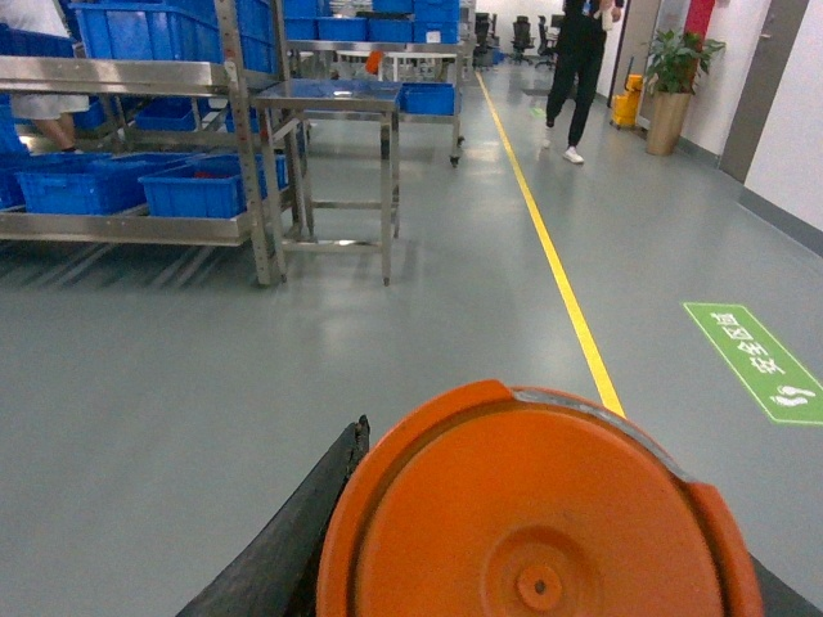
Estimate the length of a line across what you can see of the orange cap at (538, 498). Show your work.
Physical size ≈ 5.1 cm
Edges: (340, 498), (723, 498)
Size in the image = 723 - 340 = 383 px
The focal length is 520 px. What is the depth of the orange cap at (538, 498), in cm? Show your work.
Depth = focal length * physical size / size in the image = 520 * 5.1 / 383 = 6.9 cm
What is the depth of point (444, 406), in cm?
7.1
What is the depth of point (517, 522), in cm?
6.8
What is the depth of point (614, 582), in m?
0.07
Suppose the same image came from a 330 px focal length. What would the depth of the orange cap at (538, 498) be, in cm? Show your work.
Depth = focal length * physical size / size in the image = 330 * 5.1 / 383 = 4.4 cm
